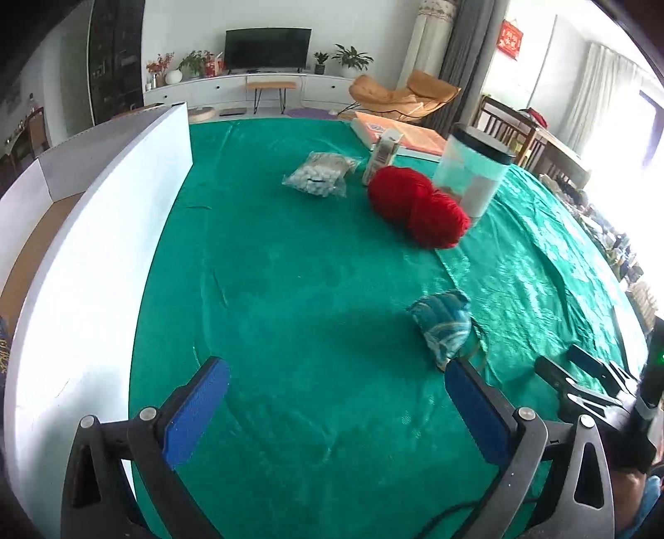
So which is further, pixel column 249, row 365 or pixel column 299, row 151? pixel column 299, row 151
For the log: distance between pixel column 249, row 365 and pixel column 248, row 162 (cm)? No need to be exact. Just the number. 28
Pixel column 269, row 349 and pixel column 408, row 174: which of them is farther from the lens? pixel column 408, row 174
